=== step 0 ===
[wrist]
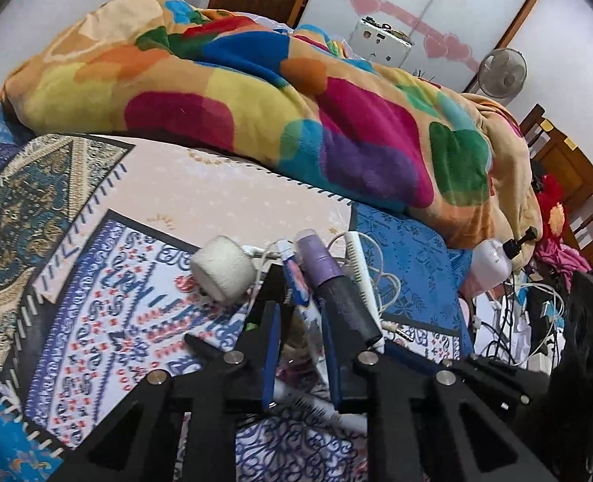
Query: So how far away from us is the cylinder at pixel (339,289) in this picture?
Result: Around 148 millimetres.
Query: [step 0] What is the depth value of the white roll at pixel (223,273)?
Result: Around 131 millimetres.
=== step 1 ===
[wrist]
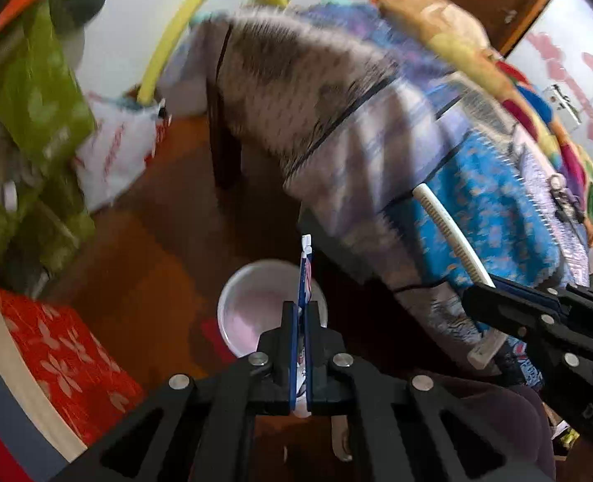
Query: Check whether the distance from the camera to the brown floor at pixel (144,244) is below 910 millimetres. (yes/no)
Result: Yes.
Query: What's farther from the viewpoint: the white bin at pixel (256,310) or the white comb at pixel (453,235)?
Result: The white bin.
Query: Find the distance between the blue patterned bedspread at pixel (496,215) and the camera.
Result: Around 256 millimetres.
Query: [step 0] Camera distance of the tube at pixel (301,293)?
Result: Around 137 millimetres.
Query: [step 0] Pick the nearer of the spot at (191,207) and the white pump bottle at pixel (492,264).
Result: The spot at (191,207).
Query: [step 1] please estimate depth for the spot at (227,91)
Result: Around 328 millimetres.
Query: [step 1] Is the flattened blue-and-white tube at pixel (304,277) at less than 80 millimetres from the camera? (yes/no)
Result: No.
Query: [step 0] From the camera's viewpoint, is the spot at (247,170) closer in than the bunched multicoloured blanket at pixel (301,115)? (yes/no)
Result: Yes.
